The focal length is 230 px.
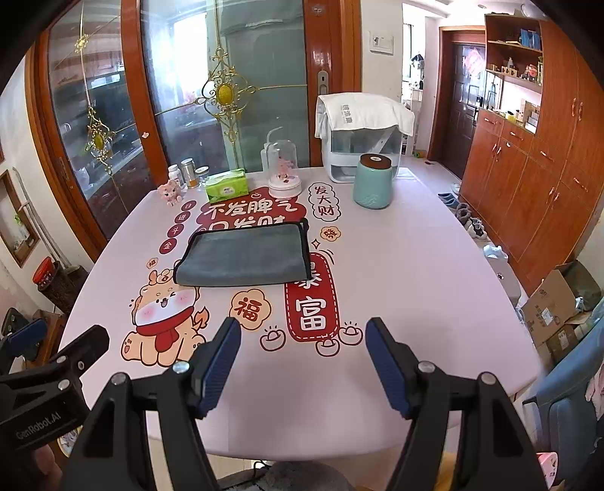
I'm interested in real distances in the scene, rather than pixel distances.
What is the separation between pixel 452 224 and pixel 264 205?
0.563 m

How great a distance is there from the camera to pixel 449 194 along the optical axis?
6.767 ft

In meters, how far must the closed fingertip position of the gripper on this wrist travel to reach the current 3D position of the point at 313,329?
0.270

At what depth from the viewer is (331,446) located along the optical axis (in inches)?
9.66

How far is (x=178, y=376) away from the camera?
0.071 meters

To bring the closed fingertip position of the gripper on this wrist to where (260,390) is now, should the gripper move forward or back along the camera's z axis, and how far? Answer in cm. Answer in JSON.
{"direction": "forward", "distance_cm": 18.2}

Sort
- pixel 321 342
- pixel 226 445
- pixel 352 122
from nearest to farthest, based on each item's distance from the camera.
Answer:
pixel 226 445
pixel 321 342
pixel 352 122

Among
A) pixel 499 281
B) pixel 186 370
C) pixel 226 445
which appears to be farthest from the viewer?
pixel 499 281

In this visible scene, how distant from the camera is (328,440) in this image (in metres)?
0.252

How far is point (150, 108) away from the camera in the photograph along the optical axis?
0.602m

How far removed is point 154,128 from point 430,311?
1072mm

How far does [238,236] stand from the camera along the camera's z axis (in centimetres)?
55.6

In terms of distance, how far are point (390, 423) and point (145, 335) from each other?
47.3cm

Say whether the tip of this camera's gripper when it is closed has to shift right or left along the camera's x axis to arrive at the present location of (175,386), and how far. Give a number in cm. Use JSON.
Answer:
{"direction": "left", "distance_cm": 4.8}

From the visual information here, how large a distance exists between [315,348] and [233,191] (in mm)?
546

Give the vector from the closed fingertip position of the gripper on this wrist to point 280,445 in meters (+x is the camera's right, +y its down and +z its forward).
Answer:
(-0.033, 0.228, 0.120)

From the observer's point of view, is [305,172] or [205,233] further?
[305,172]

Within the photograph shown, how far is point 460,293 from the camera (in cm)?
41.2

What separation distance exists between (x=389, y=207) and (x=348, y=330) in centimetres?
41.5

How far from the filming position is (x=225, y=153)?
0.822 m

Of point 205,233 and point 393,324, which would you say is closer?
point 393,324

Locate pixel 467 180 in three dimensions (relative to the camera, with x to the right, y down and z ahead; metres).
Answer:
(1.653, -0.793, 1.783)

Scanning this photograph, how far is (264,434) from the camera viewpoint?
26.2 cm

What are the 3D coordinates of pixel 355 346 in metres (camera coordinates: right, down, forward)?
(0.088, 0.144, 0.358)

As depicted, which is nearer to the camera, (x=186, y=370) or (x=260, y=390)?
(x=186, y=370)

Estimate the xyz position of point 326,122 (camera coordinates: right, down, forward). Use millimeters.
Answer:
(69, -398, 585)

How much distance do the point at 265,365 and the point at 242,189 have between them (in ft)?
1.786
